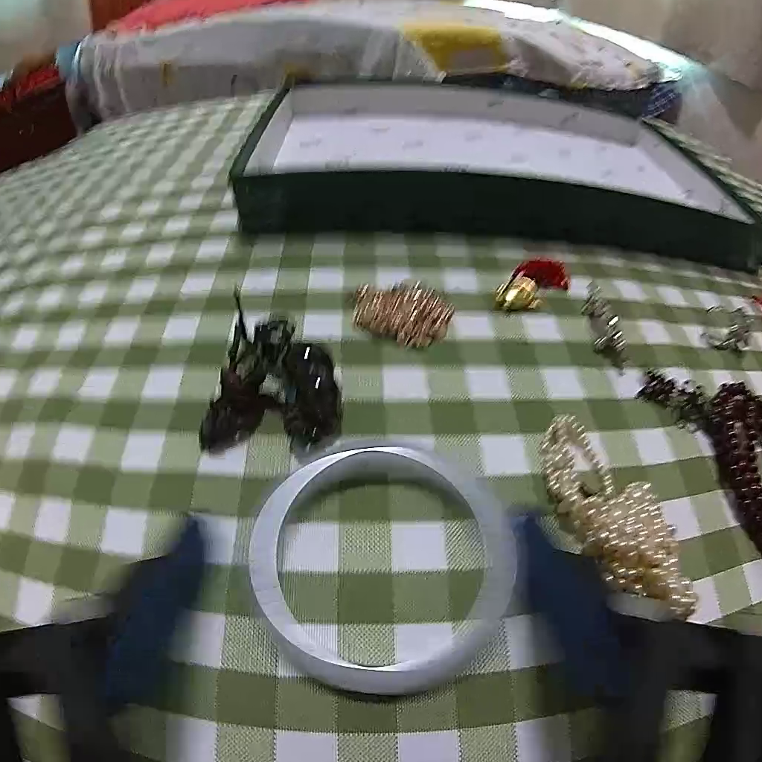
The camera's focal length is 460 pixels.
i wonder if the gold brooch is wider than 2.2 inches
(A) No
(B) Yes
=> A
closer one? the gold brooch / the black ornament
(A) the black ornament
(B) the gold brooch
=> A
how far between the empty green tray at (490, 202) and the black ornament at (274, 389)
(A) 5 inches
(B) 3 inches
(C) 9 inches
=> A
